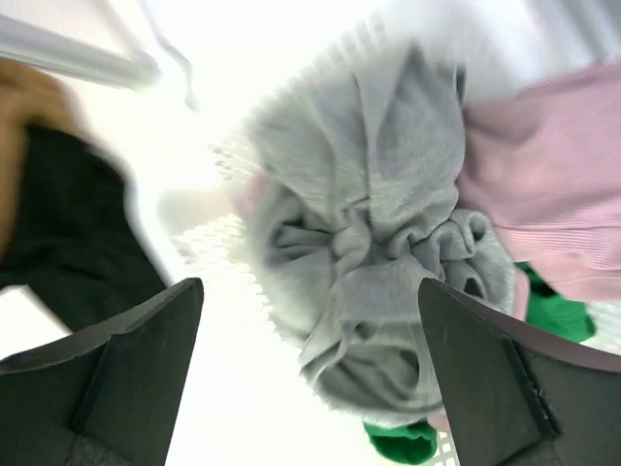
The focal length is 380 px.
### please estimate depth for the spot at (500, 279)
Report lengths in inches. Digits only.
9

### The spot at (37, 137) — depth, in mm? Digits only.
352

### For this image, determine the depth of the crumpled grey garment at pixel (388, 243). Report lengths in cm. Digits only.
23

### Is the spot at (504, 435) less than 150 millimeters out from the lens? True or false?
true

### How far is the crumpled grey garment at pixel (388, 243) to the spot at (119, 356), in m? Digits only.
0.17

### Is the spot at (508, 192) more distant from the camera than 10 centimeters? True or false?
true

